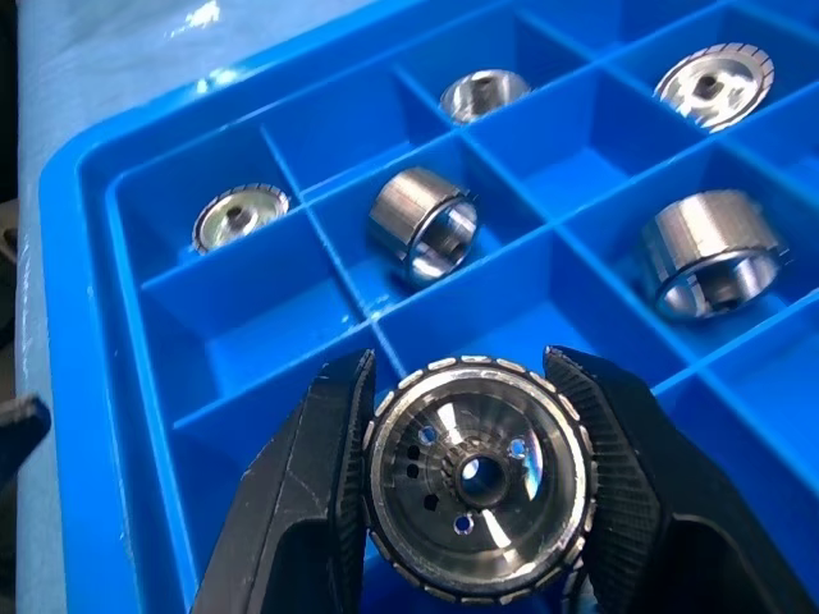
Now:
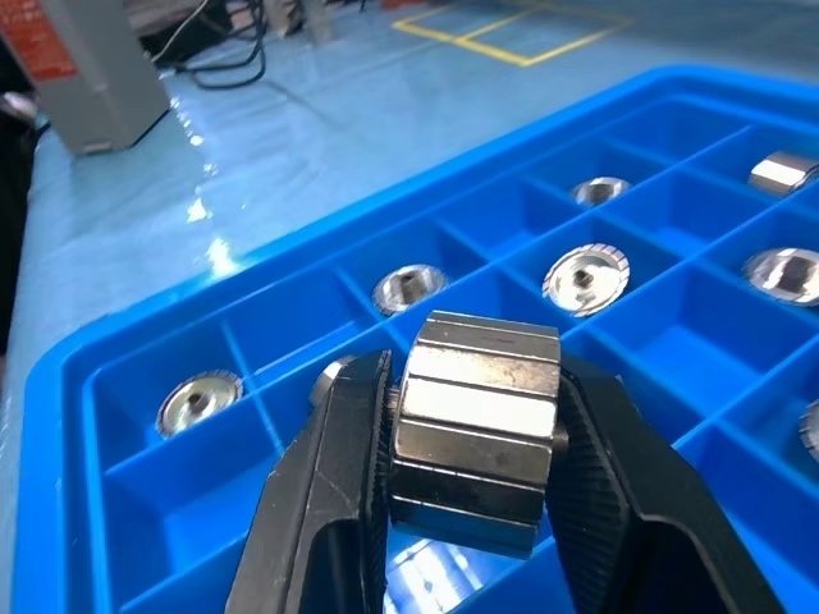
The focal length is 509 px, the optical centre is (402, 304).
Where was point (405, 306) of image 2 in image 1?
[477, 116]
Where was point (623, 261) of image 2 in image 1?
[768, 64]
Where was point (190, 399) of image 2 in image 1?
[228, 214]
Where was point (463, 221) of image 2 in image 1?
[552, 16]
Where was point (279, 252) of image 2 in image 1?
[329, 38]
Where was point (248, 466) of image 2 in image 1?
[297, 291]
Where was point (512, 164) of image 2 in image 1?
out of view
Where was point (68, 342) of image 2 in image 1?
[82, 139]
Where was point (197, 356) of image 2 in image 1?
[233, 166]
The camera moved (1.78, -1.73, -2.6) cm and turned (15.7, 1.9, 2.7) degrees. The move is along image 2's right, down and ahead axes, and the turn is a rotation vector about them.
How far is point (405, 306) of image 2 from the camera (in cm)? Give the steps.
In image 1: (477, 116)
Lens distortion: small
Corrected for the turn = (477, 116) rotated by (-15.7, -1.9, -2.7) degrees = (451, 261)
Parallax in x = 451 − 405 = 46 px
Pixels from centre = 451 − 402 = 49 px
Depth = (focal length × move right − pixels from centre × move ahead) ÷ parallax = (509 × 1.78 − 49 × (-2.6)) ÷ 46 = (906.02 − (-127.4)) ÷ 46 = 1033.42 ÷ 46 = 22.5 cm
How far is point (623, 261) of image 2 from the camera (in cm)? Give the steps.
In image 1: (768, 64)
Lens distortion: small
Corrected for the turn = (768, 64) rotated by (-15.7, -1.9, -2.7) degrees = (706, 207)
Parallax in x = 706 − 623 = 83 px
Pixels from centre = 706 − 402 = 304 px
Depth = (focal length × move right − pixels from centre × move ahead) ÷ parallax = (509 × 1.78 − 304 × (-2.6)) ÷ 83 = (906.02 − (-790.4)) ÷ 83 = 1696.42 ÷ 83 = 20.4 cm
